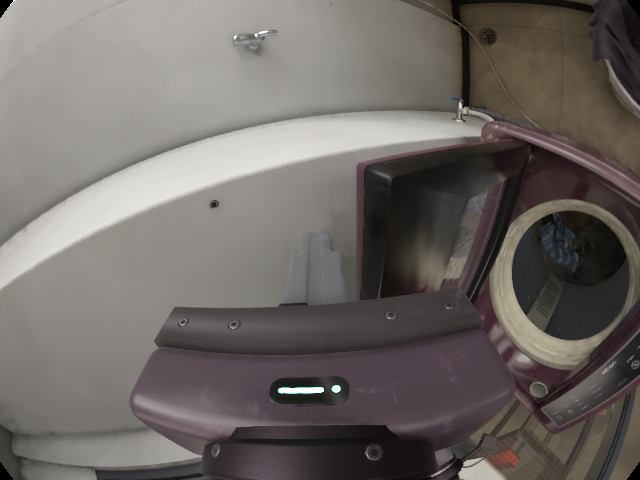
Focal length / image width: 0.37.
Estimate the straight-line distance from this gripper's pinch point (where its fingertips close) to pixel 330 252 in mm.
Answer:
34

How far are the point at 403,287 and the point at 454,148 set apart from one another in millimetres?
132

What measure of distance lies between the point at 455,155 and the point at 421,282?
120 mm

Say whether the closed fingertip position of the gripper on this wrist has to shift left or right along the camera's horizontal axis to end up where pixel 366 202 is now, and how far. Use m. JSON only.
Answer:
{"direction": "right", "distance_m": 0.032}

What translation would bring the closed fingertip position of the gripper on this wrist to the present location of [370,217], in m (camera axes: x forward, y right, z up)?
(-0.016, 0.035, 0.018)

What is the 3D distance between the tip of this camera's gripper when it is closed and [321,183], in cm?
14.0

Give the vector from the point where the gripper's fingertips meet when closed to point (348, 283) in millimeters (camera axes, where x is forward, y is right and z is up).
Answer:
(245, 53, -74)

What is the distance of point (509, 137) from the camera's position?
0.882ft

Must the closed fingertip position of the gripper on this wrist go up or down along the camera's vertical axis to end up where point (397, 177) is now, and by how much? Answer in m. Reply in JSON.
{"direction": "up", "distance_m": 0.038}

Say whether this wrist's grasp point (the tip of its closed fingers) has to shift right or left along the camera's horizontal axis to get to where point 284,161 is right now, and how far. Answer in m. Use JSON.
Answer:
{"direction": "left", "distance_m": 0.038}

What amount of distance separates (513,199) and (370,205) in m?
0.322

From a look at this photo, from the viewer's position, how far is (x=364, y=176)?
0.452ft

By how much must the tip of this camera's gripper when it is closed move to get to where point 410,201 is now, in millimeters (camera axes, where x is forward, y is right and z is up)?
(-25, 59, 27)

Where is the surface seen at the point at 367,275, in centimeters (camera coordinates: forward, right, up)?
(17.8, 3.7, -2.7)

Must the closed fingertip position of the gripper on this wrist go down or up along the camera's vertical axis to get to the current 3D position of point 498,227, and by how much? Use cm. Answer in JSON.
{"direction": "up", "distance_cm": 2.5}

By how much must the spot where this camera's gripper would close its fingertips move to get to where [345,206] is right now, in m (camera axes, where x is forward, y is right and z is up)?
(0.155, 0.037, 0.049)

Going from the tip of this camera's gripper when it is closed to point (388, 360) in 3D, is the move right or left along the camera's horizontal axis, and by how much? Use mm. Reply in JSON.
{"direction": "right", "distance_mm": 20}

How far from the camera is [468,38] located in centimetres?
74.1

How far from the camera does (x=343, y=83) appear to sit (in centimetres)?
66.9

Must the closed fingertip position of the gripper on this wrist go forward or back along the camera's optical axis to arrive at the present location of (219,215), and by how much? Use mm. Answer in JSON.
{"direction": "forward", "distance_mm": 77}
